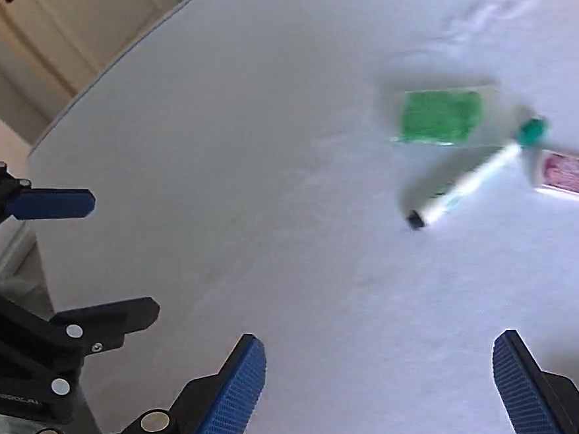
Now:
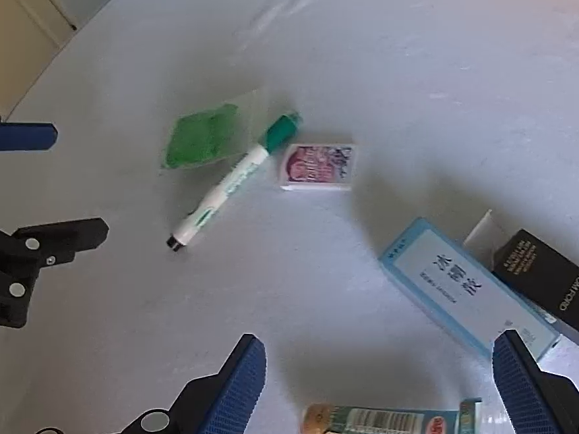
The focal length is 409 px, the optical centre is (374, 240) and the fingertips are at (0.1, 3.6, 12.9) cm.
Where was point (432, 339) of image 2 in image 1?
out of view
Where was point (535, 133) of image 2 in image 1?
out of view
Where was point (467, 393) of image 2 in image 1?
out of view
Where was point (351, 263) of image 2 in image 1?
out of view
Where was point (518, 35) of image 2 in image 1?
out of view
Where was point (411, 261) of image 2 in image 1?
out of view
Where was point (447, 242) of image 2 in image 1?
out of view
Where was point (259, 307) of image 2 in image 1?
[514, 302]
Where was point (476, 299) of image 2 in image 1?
out of view
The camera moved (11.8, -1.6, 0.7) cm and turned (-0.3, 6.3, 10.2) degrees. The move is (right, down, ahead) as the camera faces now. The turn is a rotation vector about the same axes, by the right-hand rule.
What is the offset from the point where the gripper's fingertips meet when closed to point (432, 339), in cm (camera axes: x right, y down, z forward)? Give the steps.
Same point in image 1: out of view, so can't triangulate
Depth ≈ 18.7 cm
Right of the camera ≈ 2.7 cm
Down from the camera ≈ 4.7 cm
From the fingertips = (right, down, depth) - fingertips = (2.7, 4.7, 18.7) - (0.1, 3.6, 12.9) = (2.6, 1.1, 5.8) cm
Between the fingers? no
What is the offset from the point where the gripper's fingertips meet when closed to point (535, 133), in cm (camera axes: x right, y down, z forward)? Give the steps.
Same point in image 1: out of view, so can't triangulate
Depth ≈ 22.2 cm
Right of the camera ≈ 9.5 cm
Down from the camera ≈ -6.4 cm
From the fingertips = (right, down, depth) - fingertips = (9.5, -6.4, 22.2) - (0.1, 3.6, 12.9) = (9.4, -10.0, 9.3) cm
Between the fingers? no
